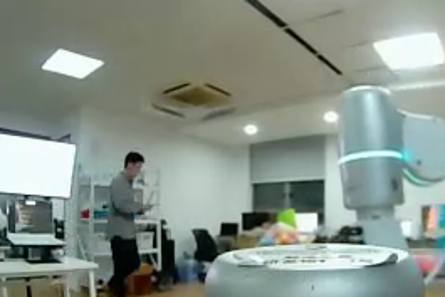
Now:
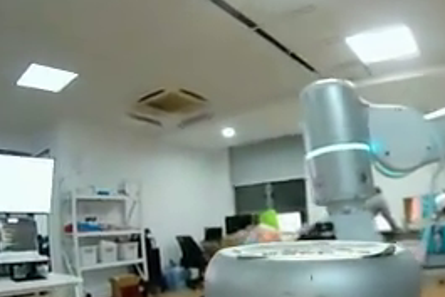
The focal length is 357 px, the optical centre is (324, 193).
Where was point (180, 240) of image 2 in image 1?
[196, 233]
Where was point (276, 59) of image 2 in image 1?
[303, 60]
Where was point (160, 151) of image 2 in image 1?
[181, 144]
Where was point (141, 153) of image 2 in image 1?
[163, 145]
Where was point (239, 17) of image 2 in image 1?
[269, 16]
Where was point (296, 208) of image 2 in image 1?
[314, 209]
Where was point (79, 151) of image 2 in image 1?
[100, 139]
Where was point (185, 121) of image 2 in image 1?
[208, 115]
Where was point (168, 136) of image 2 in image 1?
[190, 129]
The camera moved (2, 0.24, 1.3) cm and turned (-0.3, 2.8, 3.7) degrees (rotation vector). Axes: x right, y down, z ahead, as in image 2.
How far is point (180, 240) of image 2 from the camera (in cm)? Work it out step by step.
Match in image 1: (196, 233)
Lens distortion: too large to triangulate
Estimated depth ≈ 523.3 cm
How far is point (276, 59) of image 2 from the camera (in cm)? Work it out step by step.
Match in image 1: (303, 60)
Lens distortion: too large to triangulate
Estimated depth ≈ 342.5 cm
